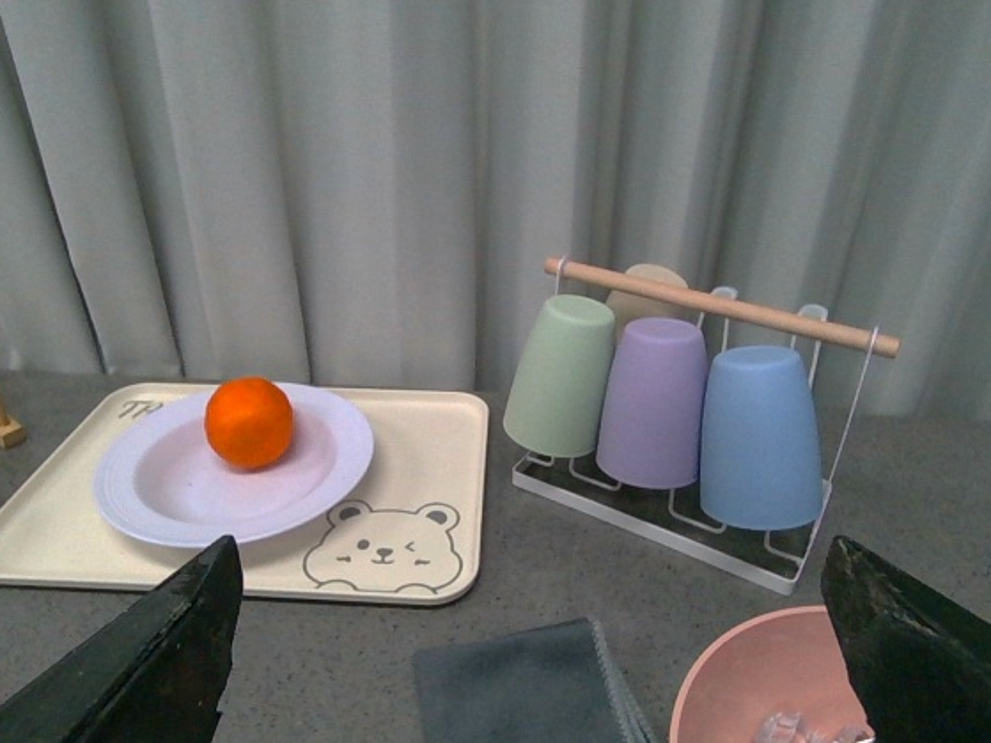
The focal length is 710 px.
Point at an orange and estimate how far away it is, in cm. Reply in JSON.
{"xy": [249, 421], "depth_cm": 58.0}
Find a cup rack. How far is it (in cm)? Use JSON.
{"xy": [665, 518], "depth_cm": 54.9}
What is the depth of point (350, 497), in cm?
58.9
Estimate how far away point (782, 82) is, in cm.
61.0
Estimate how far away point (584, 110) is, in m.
0.599
